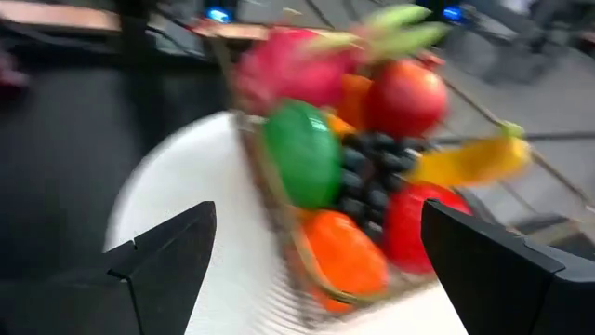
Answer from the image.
- What's the grasp width for the pomegranate seen at <405, 101>? (Unit: mm)
- 75 millimeters.
- Could you estimate how far the basket seen at <280, 223> is from the camera? (Unit: mm)
- 288 millimeters.
- If I drew a straight line from the basket seen at <280, 223> to the banana seen at <490, 158>, how long would it be? (Unit: mm)
- 183 millimeters.
- How far from the camera would you say the banana seen at <490, 158> is? (Unit: mm)
- 223 millimeters.
